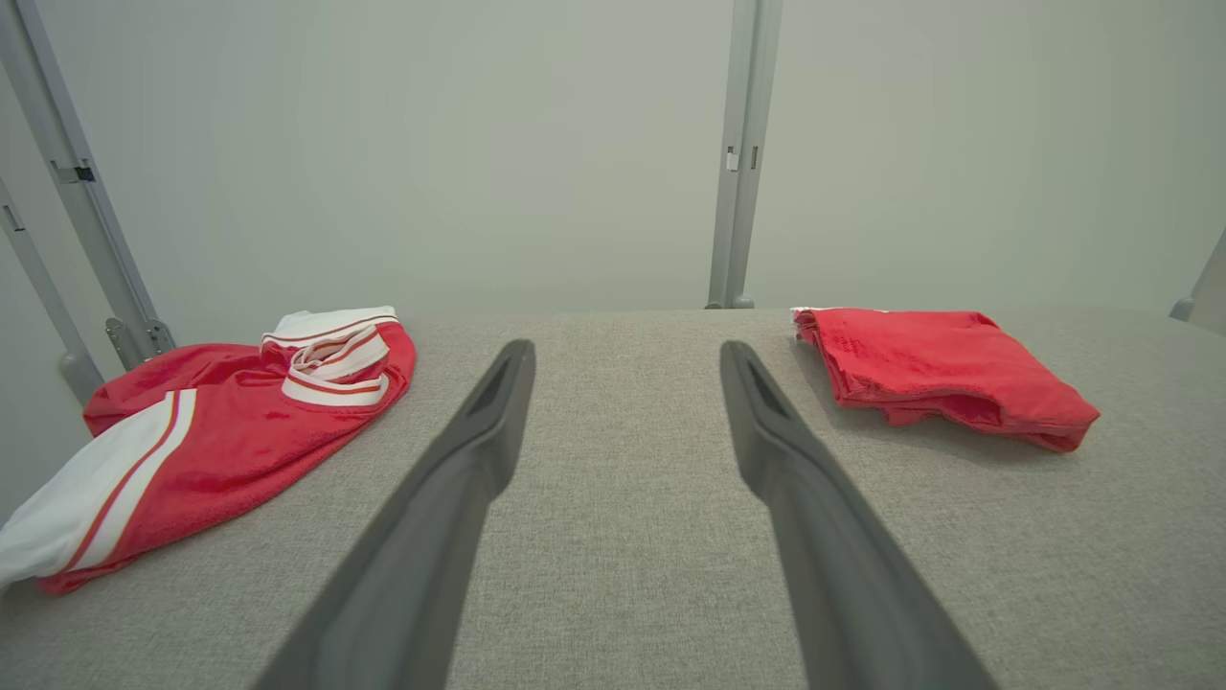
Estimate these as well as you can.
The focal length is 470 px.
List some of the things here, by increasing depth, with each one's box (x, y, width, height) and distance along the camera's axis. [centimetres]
red and white shirt: [0, 307, 416, 287], 27.5 cm
folded red cloth: [794, 309, 306, 142], 30.3 cm

